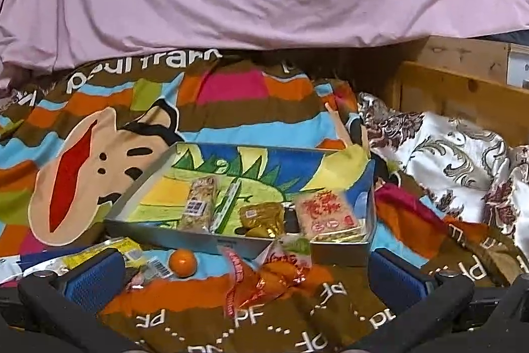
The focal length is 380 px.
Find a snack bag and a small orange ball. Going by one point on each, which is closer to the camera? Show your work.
Snack bag: pixel (324, 212), depth ≈ 47.6 cm
Small orange ball: pixel (181, 260), depth ≈ 41.9 cm
Compare the depths: 41.9 < 47.6
Closer: small orange ball
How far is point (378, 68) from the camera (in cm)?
95.1
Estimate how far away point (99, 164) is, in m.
0.597
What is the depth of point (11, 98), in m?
0.845
